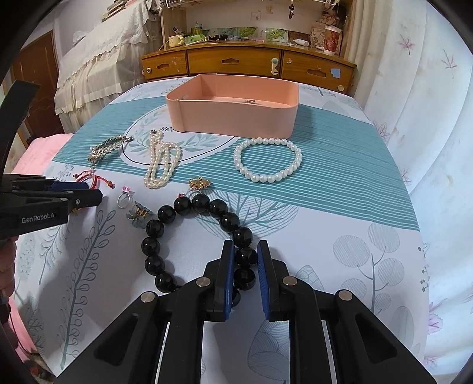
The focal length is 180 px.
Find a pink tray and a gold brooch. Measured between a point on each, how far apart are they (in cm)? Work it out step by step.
Pink tray: at (209, 103), depth: about 18.5 cm
Gold brooch: at (197, 183), depth: about 16.5 cm
Offset in the image plane: about 9.7 cm
Depth offset = 18.5 - 16.5 = 2.0 cm
Straight-line distance = sqrt(offset in the image plane^2 + depth offset^2) = sqrt(9.7^2 + 2.0^2) = 9.9 cm
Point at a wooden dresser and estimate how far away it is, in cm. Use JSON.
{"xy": [280, 60], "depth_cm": 64.2}
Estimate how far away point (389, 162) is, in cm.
20.4
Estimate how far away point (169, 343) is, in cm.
4.2
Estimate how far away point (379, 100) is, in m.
0.39
